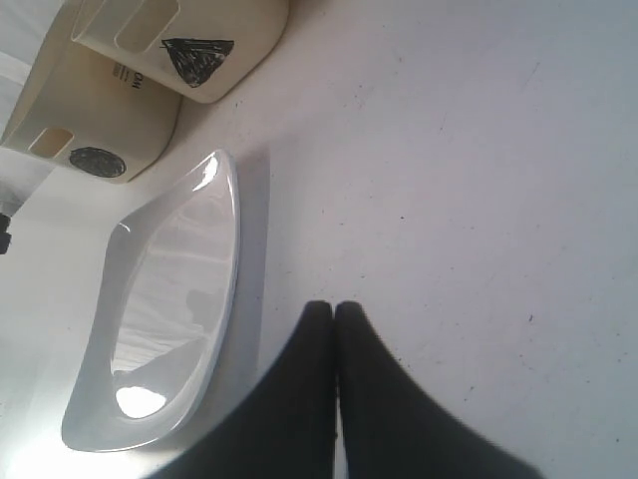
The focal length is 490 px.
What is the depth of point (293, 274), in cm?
32.1
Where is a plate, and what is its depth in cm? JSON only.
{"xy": [164, 301], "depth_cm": 42.3}
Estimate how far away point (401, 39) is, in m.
0.350
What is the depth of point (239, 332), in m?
0.334
